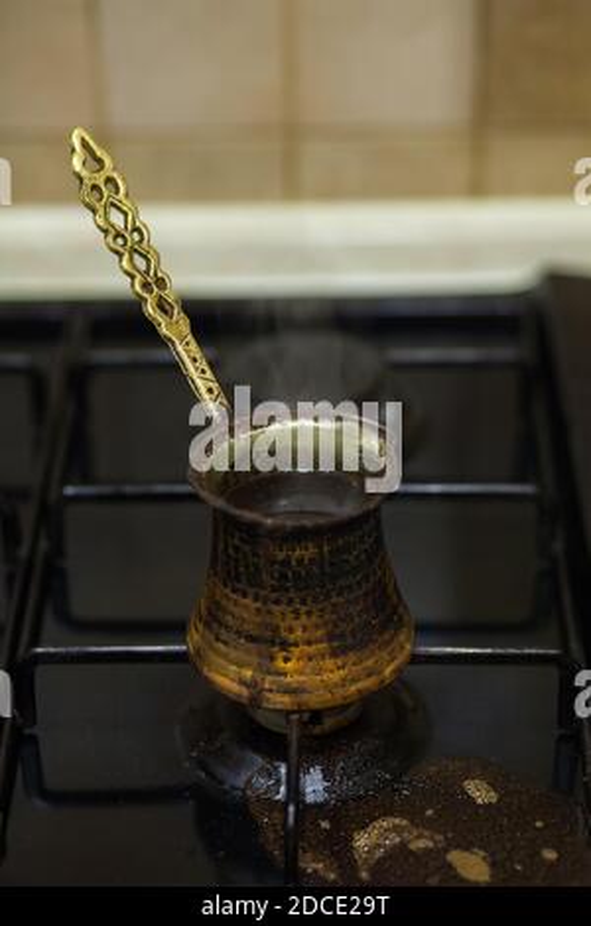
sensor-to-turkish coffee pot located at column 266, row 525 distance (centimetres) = 68.4
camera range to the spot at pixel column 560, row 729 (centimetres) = 75.1
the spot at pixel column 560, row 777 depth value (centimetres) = 73.3
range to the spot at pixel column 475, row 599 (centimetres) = 82.1
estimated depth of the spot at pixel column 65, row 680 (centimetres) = 78.5
